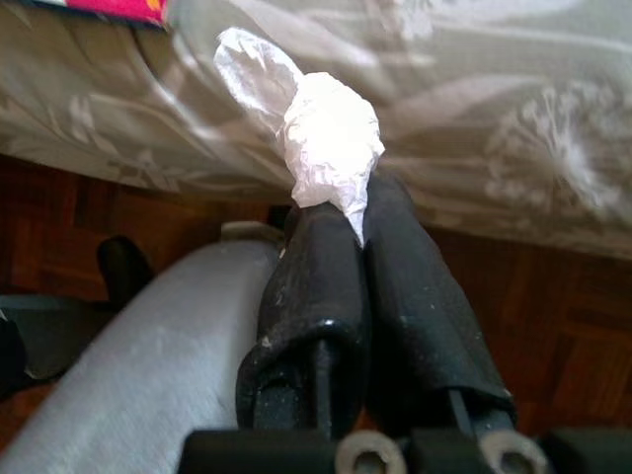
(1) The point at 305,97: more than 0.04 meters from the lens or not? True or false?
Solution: True.
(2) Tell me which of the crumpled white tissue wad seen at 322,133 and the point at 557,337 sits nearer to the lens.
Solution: crumpled white tissue wad seen at 322,133
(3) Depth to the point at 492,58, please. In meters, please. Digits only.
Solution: 0.209
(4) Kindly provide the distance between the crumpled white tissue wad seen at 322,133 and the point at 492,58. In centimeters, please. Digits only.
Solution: 17.2
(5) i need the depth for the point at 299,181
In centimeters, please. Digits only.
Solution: 8.1
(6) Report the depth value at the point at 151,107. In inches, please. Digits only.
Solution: 9.5
